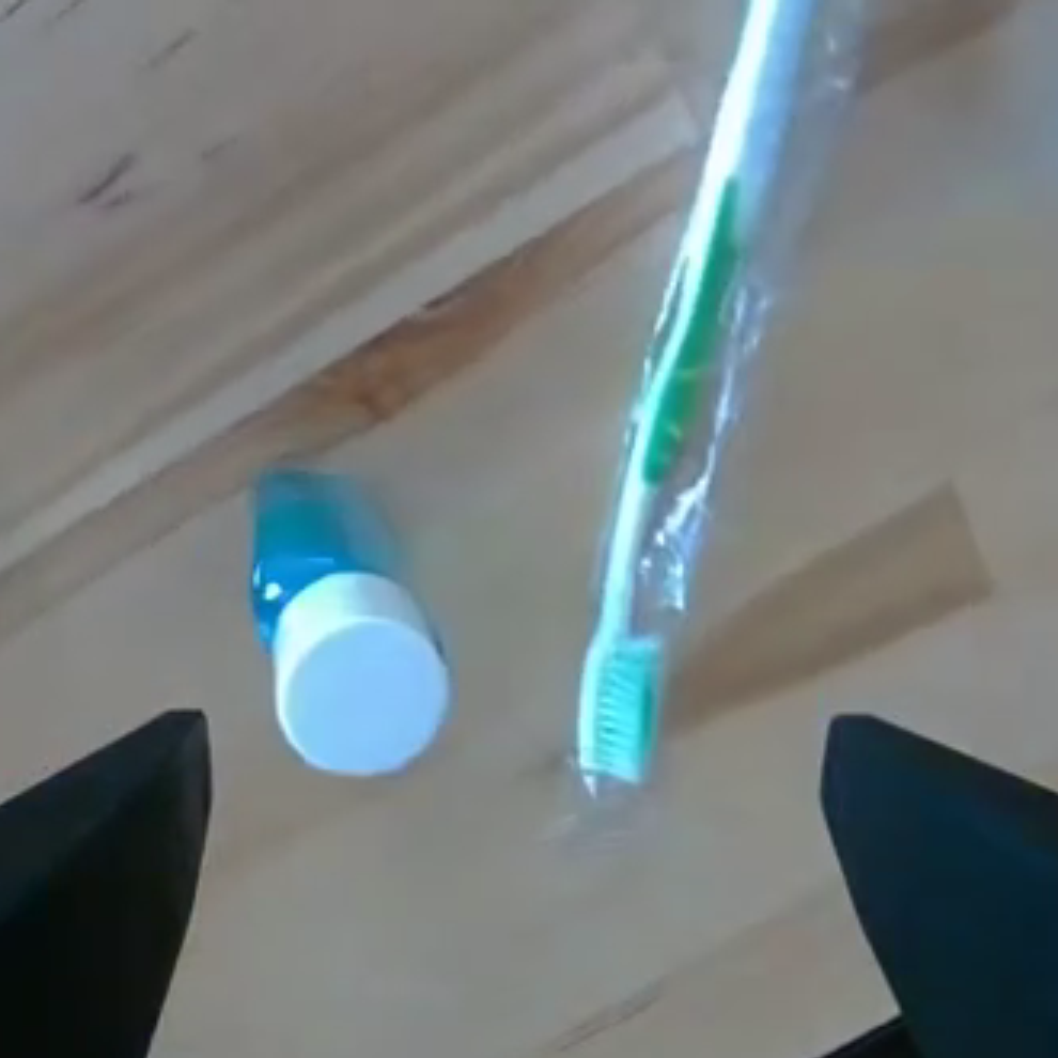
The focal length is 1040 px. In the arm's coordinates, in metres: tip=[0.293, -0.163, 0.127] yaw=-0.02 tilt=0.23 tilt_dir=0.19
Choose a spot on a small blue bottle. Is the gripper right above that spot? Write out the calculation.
Small blue bottle: pixel (341, 652)
Where the gripper would land: (447, 674)
Error right in the image ~ -0.013 m
Error up in the image ~ 0.004 m
Image right, in the arm's axes = (cos(yaw), sin(yaw)) = (cos(-0.02), sin(-0.02)) = (1.000, -0.020)
Image up, in the arm's axes = (-sin(yaw), cos(yaw)) = (0.020, 1.000)
Move = error right * image right + error up * image up = -0.013 * (1.000, -0.020) + 0.004 * (0.020, 1.000) = (-0.013, 0.004) m
Goal = tip + move = (0.293, -0.163) + (-0.013, 0.004) = (0.280, -0.159) m
Distance to move = sqrt((-0.013)**2 + 0.004**2) = 0.014 m
Lined up (within 0.02 m)? 0.014 < 0.02, so yes
